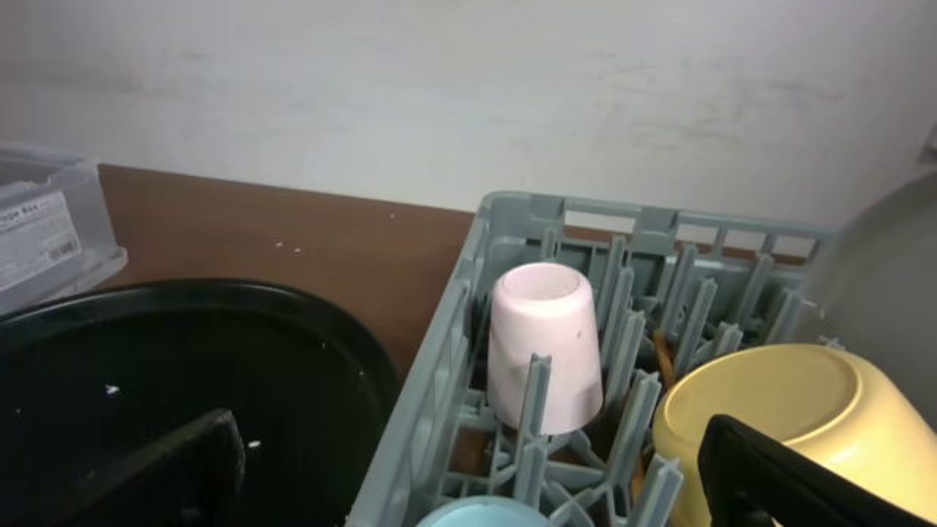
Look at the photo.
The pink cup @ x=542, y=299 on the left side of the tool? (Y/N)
N
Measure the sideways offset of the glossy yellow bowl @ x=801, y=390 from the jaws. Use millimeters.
Right 144mm
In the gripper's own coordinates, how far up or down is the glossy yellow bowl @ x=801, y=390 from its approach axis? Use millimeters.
Down 62mm
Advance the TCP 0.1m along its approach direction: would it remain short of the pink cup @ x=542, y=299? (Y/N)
Y
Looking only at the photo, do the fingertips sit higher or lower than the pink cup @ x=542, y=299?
Lower
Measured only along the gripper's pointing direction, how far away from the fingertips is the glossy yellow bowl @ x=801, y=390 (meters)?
0.090m
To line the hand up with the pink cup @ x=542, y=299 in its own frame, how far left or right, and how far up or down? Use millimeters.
Right 42mm; down 57mm
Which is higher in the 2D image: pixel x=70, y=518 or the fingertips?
The fingertips
